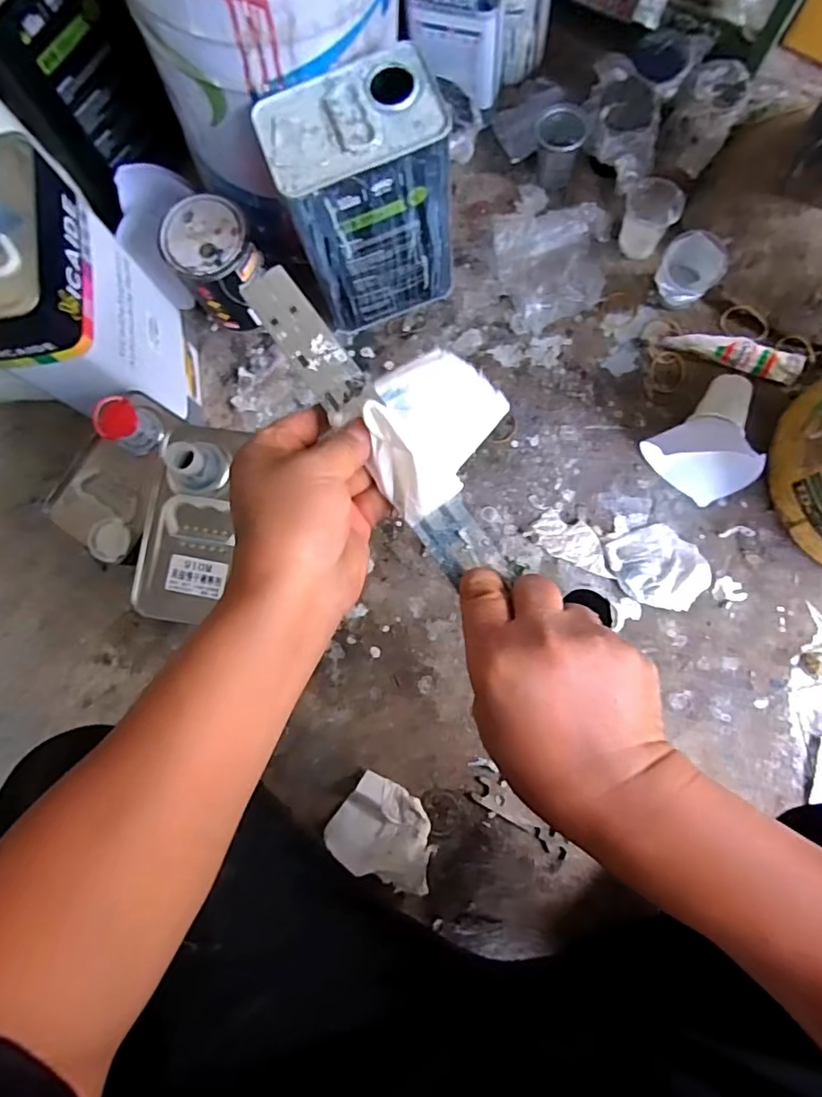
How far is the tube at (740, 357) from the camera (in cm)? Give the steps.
Opposite edges: (665, 337), (799, 376)
Physical size ≈ 17.6 cm
Size in pixels = sqrt((799 - 665)^2 + (376 - 337)^2) = 140 px
Focal length ≈ 560 px
Distance = focal length * physical size / size in pixels = 560 * 17.6 / 140 = 70.4 cm
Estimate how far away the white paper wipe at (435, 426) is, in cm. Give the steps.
Opposite edges: (376, 484), (484, 376)
Physical size ≈ 9.2 cm
Size in pixels = sqrt((484 - 376)^2 + (484 - 376)^2) = 153 px
Distance = focal length * physical size / size in pixels = 560 * 9.2 / 153 = 33.7 cm
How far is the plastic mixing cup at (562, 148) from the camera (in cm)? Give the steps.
Opposite edges: (557, 104), (557, 192)
Physical size ≈ 11.8 cm
Size in pixels = 192 - 104 = 88 px
Distance = focal length * physical size / size in pixels = 560 * 11.8 / 88 = 75.1 cm
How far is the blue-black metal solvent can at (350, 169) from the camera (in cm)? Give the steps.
Opposite edges: (329, 72), (424, 305)
Physical size ≈ 29.3 cm
Size in pixels = sqrt((424 - 329)^2 + (305 - 72)^2) = 252 px
Distance = focal length * physical size / size in pixels = 560 * 29.3 / 252 = 65.1 cm
